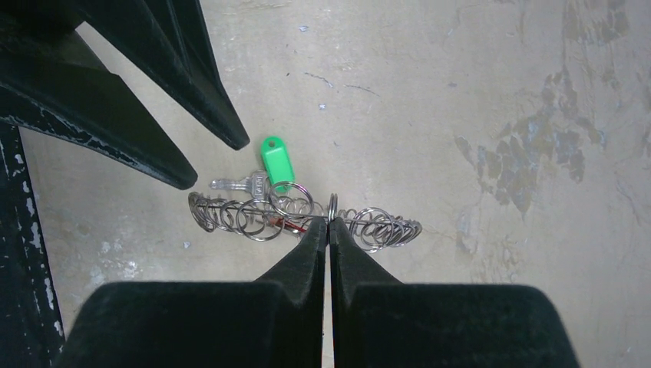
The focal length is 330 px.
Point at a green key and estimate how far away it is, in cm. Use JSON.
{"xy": [272, 149], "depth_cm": 28.0}
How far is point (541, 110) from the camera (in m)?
0.363
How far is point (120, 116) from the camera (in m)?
0.121
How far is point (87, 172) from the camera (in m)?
0.252
